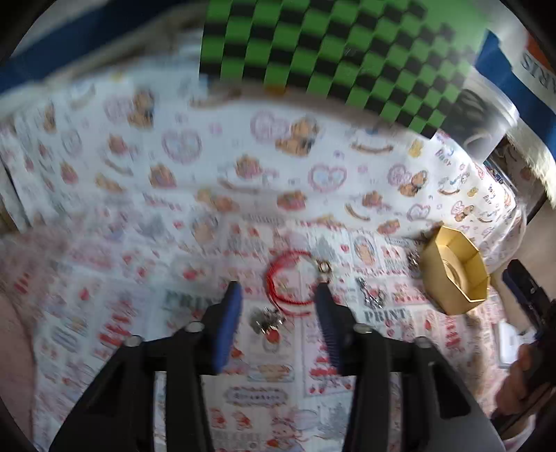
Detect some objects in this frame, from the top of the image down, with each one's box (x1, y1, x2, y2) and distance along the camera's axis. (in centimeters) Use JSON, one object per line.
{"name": "silver charm jewelry", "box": [407, 250, 420, 272], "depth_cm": 23.9}
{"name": "red cord bracelet", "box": [265, 250, 330, 317], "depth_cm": 19.3}
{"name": "silver charm jewelry", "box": [355, 277, 386, 309], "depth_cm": 19.0}
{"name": "silver charm jewelry", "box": [250, 308, 285, 335], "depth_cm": 15.5}

